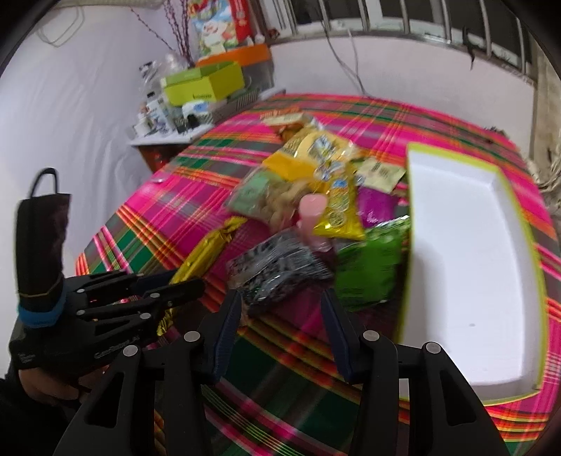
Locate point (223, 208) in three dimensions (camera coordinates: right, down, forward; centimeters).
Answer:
(-7.2, -3.8, 26.9)

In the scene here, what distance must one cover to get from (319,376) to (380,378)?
94mm

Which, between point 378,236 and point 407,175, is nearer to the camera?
point 378,236

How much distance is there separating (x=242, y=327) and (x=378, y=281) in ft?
0.37

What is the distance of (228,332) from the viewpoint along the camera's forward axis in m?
0.08

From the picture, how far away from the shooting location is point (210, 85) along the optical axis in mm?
488

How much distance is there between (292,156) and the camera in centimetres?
23.0

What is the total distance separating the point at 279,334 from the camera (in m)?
0.16

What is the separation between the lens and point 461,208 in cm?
18.1

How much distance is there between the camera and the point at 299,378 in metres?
0.13

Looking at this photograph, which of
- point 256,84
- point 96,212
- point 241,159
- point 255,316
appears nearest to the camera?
point 255,316

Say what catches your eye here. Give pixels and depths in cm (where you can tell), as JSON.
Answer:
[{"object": "black-and-silver snack packet", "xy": [277, 266], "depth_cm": 16.9}, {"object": "white lime-rimmed tray", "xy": [469, 266]}]

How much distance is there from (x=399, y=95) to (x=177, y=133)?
76.2 cm

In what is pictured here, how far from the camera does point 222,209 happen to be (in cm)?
26.9

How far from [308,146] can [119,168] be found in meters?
1.19

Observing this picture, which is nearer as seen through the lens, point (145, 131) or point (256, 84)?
point (256, 84)

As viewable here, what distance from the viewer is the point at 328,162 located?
0.23 metres

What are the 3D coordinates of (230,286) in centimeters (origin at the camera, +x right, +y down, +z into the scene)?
(-4.4, 4.3, 18.8)
